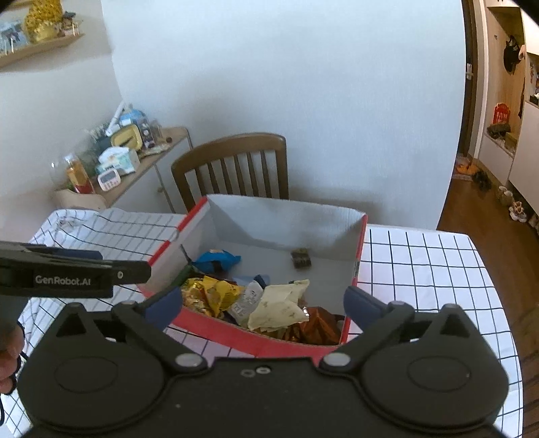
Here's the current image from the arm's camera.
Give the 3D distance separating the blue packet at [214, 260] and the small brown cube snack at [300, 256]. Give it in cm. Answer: Around 14.3 cm.
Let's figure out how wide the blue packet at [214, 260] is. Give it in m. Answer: Just about 0.037 m.
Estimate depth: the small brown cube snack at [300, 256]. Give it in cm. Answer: Around 41.9 cm.
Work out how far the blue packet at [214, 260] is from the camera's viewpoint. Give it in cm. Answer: Somewhere near 38.5 cm.
